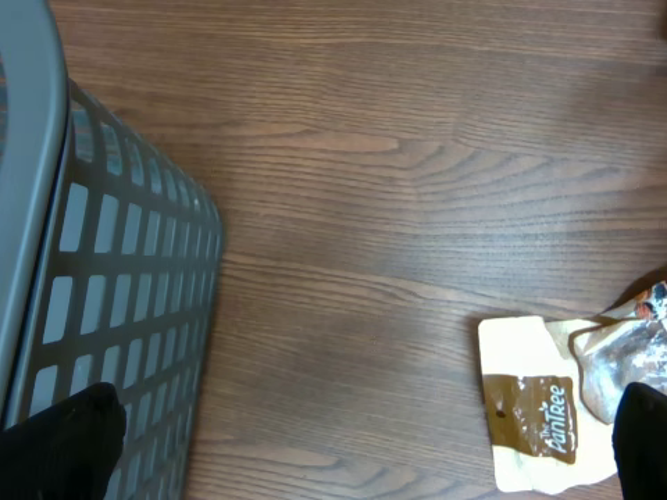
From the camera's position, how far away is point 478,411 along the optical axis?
14.93 inches

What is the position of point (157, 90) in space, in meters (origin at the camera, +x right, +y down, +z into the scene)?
(-0.168, -0.152, 0.435)

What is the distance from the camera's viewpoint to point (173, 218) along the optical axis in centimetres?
27.6

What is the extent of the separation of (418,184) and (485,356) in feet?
0.510

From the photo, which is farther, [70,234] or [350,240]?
[350,240]

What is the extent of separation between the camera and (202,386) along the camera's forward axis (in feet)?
1.364

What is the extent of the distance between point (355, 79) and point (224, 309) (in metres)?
0.240

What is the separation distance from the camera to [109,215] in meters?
0.201

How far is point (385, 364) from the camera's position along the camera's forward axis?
0.392m

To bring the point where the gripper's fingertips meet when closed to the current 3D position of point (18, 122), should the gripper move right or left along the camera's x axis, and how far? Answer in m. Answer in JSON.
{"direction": "left", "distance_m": 0.097}

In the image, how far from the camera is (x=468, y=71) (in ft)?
1.298

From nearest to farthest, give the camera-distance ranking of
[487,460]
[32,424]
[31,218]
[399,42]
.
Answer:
[32,424] < [31,218] < [487,460] < [399,42]

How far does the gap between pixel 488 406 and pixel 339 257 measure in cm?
17.5

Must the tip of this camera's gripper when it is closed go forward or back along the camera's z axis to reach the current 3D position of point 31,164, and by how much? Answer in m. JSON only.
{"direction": "forward", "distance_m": 0.042}

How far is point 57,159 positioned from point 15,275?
0.038m

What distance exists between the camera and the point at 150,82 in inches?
17.20

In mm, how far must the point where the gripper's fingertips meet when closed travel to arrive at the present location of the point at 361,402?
316

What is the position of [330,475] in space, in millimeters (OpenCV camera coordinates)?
(-3, 199, 395)

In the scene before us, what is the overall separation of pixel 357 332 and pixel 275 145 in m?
0.186

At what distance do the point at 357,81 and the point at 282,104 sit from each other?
0.072 meters

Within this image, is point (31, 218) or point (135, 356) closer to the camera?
point (31, 218)

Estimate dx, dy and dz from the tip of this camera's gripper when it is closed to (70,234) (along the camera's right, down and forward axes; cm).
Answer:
(-10.2, -4.0, 7.9)

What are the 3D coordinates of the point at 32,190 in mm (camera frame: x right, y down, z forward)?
(-90, -18, 137)

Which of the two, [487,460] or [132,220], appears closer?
[132,220]

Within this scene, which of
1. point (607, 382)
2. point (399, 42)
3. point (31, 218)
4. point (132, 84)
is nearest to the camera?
point (31, 218)

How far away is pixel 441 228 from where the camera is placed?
0.391 m

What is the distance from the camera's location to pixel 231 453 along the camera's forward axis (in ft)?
1.340
